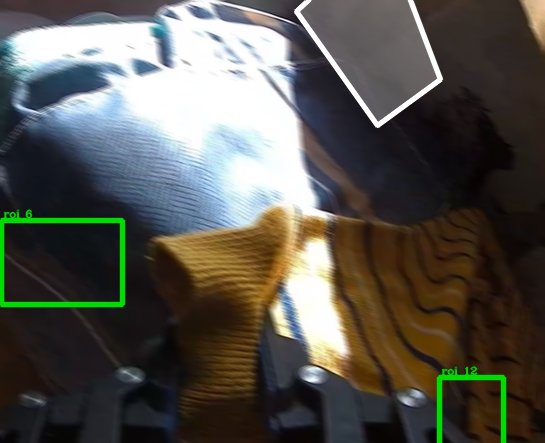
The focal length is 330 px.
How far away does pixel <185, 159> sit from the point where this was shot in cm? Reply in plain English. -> Estimated at 13.2 cm.
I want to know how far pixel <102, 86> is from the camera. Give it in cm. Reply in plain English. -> Maybe 13.4 cm.
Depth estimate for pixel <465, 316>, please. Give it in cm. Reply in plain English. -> Roughly 27.5 cm.
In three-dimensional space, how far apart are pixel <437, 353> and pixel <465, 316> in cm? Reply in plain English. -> They're about 15.0 cm apart.
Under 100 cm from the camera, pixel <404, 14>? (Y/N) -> Y
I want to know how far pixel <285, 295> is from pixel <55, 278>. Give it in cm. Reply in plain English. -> They're about 9.7 cm apart.
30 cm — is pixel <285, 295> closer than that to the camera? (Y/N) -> Y
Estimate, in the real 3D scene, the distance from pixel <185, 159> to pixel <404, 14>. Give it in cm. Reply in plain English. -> About 53.9 cm apart.
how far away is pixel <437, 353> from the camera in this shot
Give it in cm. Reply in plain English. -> 16.1 cm.
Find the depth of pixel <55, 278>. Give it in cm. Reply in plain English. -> The depth is 11.0 cm.
